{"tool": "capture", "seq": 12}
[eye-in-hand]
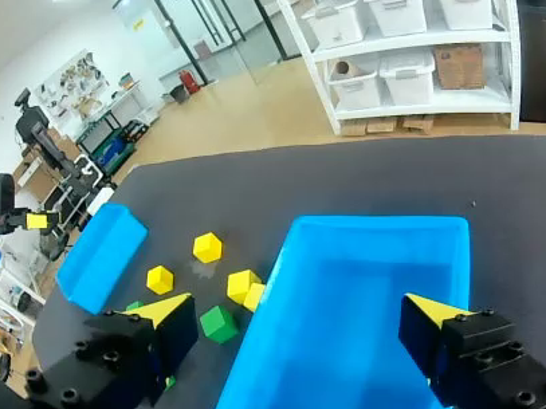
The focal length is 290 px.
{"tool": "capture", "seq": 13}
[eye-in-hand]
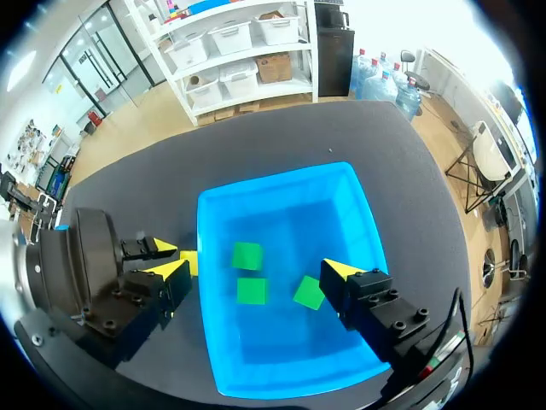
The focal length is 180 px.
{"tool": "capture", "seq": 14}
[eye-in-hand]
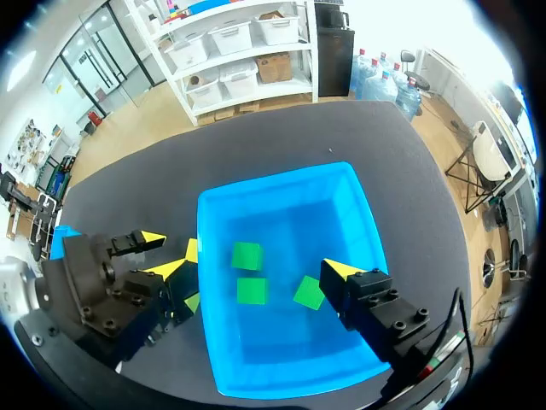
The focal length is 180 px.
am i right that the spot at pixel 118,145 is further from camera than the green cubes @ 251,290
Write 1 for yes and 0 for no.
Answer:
1
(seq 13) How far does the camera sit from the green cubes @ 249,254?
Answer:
0.190 meters
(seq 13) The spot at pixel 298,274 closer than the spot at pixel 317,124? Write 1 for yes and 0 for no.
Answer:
1
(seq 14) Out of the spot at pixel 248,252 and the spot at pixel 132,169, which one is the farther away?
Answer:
the spot at pixel 132,169
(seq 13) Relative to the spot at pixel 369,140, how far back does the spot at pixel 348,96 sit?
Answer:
1.064 meters
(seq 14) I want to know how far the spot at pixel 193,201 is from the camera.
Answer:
0.275 meters
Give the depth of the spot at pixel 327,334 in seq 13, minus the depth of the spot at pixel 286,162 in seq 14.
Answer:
-0.115 meters
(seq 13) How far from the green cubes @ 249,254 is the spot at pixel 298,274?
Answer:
0.063 meters
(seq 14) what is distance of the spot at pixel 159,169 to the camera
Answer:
0.327 meters
